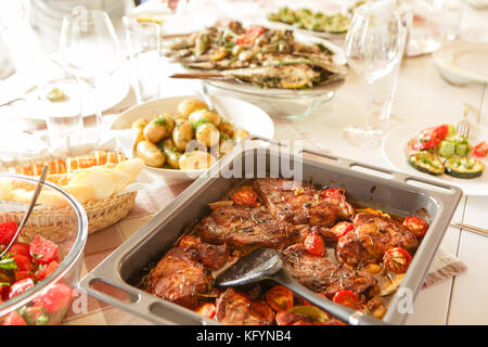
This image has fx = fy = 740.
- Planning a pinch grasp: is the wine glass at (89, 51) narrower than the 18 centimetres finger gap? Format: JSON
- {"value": true}
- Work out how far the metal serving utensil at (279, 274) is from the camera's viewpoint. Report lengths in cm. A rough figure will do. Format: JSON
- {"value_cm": 86}
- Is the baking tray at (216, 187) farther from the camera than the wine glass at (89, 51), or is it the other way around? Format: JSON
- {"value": "wine glass"}
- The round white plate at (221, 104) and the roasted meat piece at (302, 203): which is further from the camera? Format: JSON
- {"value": "round white plate"}
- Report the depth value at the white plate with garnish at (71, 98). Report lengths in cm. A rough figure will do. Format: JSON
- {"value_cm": 128}
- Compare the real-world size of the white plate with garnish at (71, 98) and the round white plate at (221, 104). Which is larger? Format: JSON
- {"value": "round white plate"}
